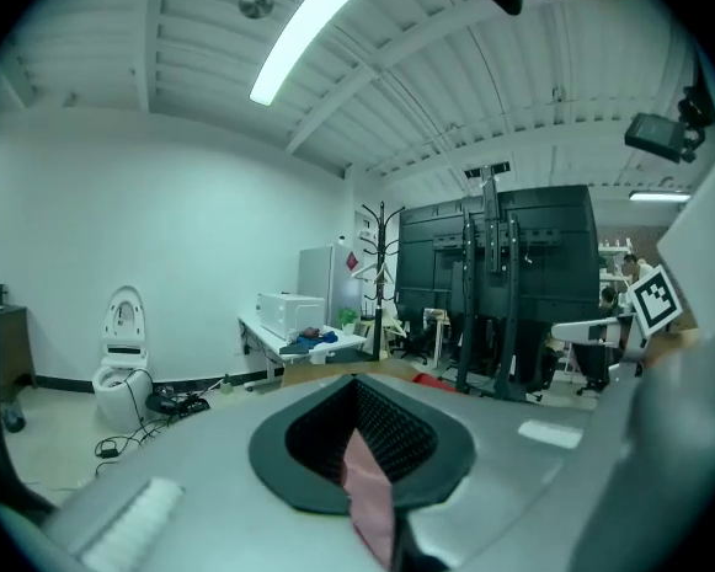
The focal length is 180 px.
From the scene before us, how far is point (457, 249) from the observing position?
3.085ft

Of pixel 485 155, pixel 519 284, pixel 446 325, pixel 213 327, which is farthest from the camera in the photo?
pixel 446 325

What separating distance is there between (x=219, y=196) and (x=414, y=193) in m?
2.991

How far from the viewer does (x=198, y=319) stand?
1320mm

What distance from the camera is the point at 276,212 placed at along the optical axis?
1.814 metres

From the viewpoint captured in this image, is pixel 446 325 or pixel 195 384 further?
pixel 446 325

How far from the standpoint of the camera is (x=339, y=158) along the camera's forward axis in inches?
88.57

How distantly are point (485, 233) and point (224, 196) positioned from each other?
208.6cm

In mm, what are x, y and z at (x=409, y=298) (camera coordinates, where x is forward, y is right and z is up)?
(1192, 338, -80)

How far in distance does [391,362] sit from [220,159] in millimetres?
2277

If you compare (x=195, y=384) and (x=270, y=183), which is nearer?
(x=195, y=384)

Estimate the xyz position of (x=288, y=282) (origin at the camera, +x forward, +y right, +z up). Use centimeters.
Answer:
(195.3, -75.5, 4.2)

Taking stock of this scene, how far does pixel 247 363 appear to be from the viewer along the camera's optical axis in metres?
1.638

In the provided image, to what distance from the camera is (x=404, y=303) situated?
3.991 ft

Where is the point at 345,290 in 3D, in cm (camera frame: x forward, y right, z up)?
(180.6, -12.0, -4.8)

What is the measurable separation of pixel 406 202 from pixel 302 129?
8.142 feet

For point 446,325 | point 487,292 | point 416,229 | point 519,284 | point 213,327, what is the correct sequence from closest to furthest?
point 519,284
point 487,292
point 416,229
point 213,327
point 446,325

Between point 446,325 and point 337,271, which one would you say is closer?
point 337,271

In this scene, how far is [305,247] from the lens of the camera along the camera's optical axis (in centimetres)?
208.3

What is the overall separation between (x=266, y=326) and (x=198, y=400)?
0.936 metres

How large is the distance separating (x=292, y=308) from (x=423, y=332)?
2.160 metres

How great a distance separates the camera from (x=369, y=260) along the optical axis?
2.548 meters

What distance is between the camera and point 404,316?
8.940 feet
